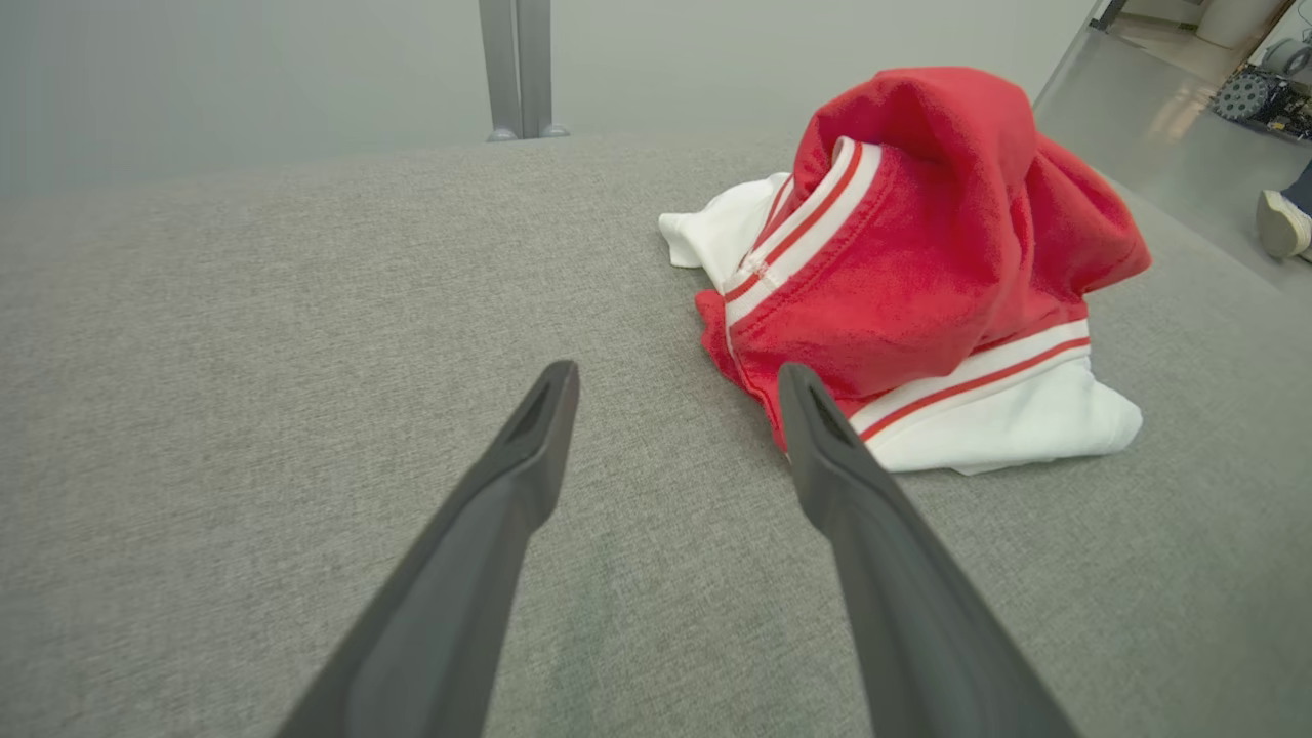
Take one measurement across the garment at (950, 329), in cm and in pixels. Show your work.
Actual size ≈ 16.1 cm
Endpoints: (810, 123), (1039, 460)
Apparent size = sqrt((1039 - 810)^2 + (460 - 123)^2) = 407 px
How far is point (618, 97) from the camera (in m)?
0.638
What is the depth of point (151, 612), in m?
0.131
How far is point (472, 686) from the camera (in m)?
0.061
